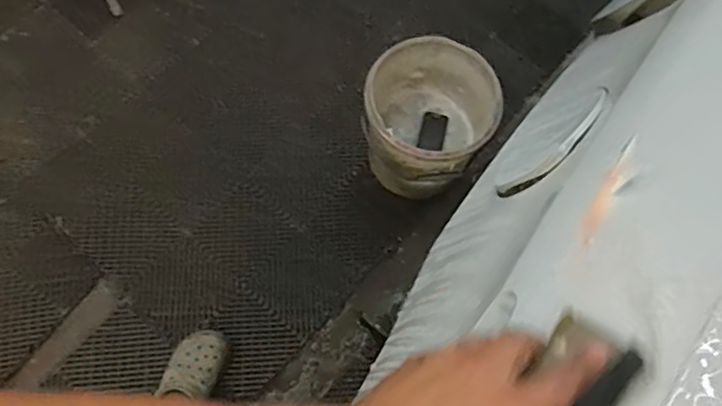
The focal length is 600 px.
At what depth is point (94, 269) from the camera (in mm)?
1445

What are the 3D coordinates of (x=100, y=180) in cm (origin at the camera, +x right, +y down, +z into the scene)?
(-65.9, -5.7, 151.5)

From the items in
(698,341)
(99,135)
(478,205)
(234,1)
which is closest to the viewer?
(698,341)

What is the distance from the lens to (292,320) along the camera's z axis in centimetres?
143.9

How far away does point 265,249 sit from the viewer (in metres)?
1.504

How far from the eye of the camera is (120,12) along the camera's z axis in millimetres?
1672

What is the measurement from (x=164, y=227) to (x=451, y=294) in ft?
3.445

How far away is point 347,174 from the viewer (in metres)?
1.579

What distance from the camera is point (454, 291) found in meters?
0.622

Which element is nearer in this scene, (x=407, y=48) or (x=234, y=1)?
(x=407, y=48)

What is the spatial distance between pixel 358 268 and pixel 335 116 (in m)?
0.452

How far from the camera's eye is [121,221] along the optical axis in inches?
58.47

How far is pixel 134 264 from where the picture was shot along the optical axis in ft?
4.763

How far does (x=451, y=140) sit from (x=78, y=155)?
0.943 m

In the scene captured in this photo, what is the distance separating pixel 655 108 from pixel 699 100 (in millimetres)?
35

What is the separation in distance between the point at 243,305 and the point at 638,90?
3.597ft

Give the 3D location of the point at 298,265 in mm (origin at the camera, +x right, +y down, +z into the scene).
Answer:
(-156, 154, 1485)

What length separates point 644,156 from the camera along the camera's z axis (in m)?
0.485

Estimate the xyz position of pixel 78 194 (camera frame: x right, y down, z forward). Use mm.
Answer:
(-707, -22, 1498)

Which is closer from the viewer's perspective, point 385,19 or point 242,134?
point 242,134

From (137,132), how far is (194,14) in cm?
40.0

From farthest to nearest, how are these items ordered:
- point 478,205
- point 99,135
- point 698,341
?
point 99,135
point 478,205
point 698,341

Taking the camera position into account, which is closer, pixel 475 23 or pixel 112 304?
pixel 112 304
